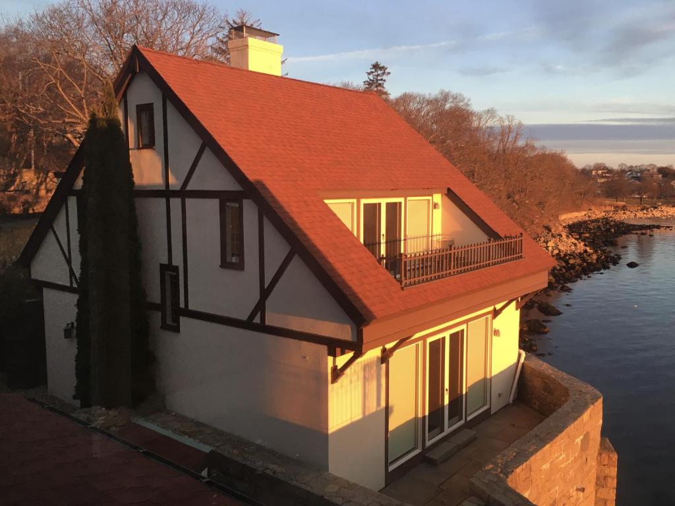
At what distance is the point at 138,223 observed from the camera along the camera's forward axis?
38.4 ft

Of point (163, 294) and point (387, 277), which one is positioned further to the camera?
point (163, 294)

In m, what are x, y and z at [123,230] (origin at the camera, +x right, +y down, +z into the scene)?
(-4.24, -0.45, 11.25)

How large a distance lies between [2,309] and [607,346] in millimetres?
25031

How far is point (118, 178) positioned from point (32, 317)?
21.5ft

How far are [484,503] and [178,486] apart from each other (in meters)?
4.25

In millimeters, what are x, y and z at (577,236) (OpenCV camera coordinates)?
(27257, -1837, 64562)

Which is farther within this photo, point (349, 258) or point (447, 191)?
point (447, 191)

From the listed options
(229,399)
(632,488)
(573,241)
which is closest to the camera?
(229,399)

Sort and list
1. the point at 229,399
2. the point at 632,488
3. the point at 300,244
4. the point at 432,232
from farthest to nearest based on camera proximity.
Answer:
1. the point at 632,488
2. the point at 432,232
3. the point at 229,399
4. the point at 300,244

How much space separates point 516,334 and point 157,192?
864cm

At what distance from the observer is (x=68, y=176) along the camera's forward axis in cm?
1282

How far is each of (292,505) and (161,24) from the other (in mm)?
26229

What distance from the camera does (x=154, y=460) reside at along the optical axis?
7.10 m

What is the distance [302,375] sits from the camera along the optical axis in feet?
28.8

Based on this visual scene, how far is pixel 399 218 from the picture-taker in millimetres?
12328

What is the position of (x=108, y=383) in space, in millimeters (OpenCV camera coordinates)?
(-4465, 2538, 11062)

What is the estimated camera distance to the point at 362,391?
353 inches

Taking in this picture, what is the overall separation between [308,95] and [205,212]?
16.1 feet

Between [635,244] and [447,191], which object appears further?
[635,244]

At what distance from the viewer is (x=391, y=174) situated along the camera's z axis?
12.2 meters

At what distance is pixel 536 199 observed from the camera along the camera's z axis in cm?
5775

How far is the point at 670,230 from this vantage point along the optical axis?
7962 cm
